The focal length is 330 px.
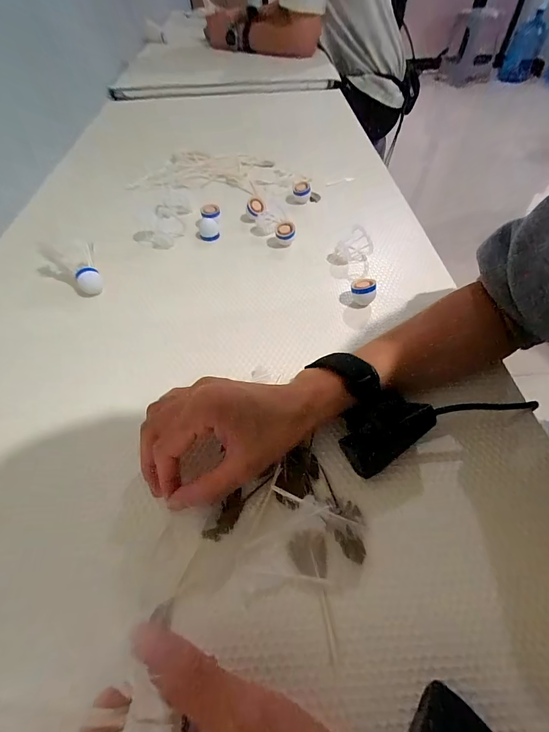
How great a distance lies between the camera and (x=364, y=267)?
1.360ft

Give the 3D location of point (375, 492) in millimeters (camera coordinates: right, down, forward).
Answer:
(74, 93, 244)

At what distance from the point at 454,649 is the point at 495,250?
285 millimetres

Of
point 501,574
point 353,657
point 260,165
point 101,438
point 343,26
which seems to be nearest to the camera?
point 353,657

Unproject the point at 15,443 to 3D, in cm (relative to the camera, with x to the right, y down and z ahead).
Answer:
(-22.1, 6.6, 28.2)

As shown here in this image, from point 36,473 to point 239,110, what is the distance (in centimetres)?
101.6

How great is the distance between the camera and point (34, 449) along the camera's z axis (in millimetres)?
282

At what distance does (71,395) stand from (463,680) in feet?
1.19

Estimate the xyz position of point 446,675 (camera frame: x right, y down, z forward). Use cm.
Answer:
(9.7, 17.4, 18.6)

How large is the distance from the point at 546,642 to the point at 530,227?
0.883 ft

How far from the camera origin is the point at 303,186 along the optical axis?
19.18 inches

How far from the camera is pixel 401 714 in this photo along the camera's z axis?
177 millimetres

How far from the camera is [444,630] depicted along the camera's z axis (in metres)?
0.20

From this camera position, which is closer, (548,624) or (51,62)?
(548,624)

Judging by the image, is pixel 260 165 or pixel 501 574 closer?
pixel 501 574

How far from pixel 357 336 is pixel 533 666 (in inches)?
10.16

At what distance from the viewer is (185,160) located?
60.7 cm

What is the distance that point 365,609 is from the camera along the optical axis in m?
0.20

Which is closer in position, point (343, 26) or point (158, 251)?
point (158, 251)

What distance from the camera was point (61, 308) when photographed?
0.38m

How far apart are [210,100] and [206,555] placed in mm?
1060

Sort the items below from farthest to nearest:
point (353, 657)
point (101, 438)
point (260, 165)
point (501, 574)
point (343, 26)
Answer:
1. point (343, 26)
2. point (260, 165)
3. point (101, 438)
4. point (501, 574)
5. point (353, 657)

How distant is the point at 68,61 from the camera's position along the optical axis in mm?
939
